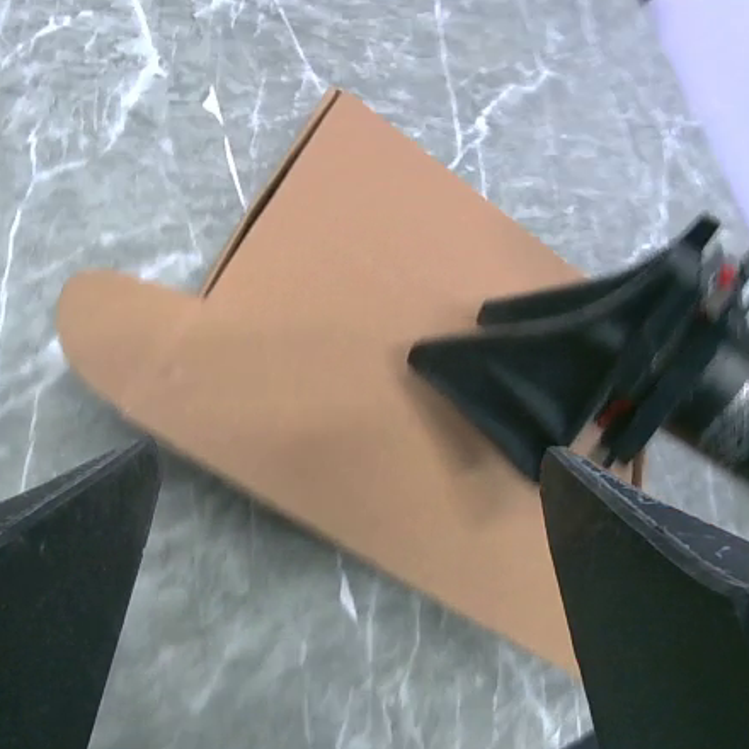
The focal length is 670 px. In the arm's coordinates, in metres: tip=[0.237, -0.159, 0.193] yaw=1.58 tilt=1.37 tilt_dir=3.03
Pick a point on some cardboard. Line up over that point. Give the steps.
Cardboard: pixel (271, 377)
Spot straight below the gripper: (148, 574)
Offset right in the picture: about 0.023 m
Offset up in the picture: about 0.074 m
Picture right, in the arm's axes = (cos(yaw), sin(yaw)) = (cos(1.58), sin(1.58)) = (-0.009, 1.000)
Picture up, in the arm's axes = (-sin(yaw), cos(yaw)) = (-1.000, -0.009)
Move = offset right * picture right + offset up * picture up = 0.023 * (-0.009, 1.000) + 0.074 * (-1.000, -0.009) = (-0.074, 0.022) m
Goal = tip + move = (0.237, -0.159) + (-0.074, 0.022) = (0.163, -0.137) m
Length of the move = sqrt((-0.074)^2 + 0.022^2) = 0.077 m
Lined up before moving (within 0.02 m)? 0.077 >= 0.02, so no
